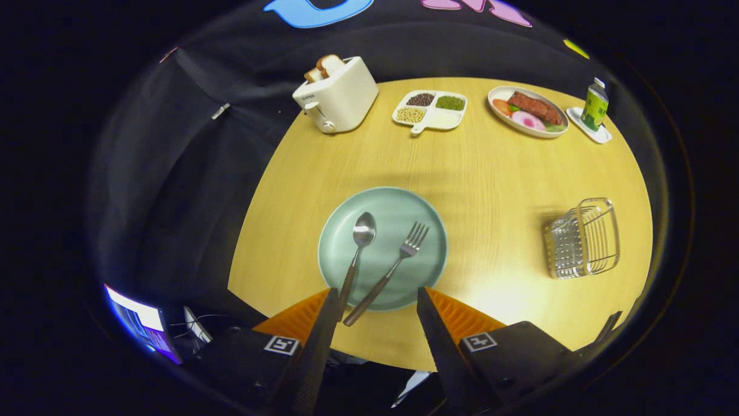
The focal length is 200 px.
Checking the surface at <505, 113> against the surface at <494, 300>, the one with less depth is the surface at <494, 300>.
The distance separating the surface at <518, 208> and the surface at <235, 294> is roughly 68.2 cm.
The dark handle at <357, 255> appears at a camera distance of 31.4 cm.
